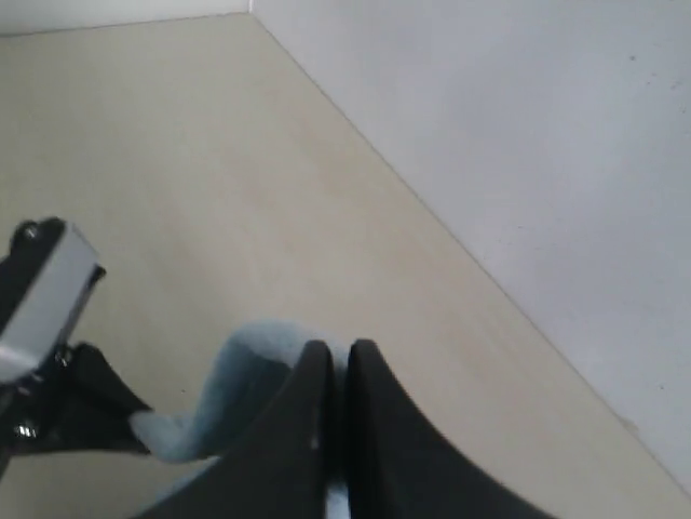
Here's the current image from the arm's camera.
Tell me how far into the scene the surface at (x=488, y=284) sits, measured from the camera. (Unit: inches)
Approximately 23.8 in
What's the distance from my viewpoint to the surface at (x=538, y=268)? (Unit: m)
Approximately 0.556 m
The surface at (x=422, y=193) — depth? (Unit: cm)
Approximately 66.3 cm
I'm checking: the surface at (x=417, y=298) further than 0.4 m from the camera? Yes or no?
Yes
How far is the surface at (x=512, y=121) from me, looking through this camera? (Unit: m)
Approximately 0.519 m
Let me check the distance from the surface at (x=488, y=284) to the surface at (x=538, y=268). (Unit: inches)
Approximately 2.6 in
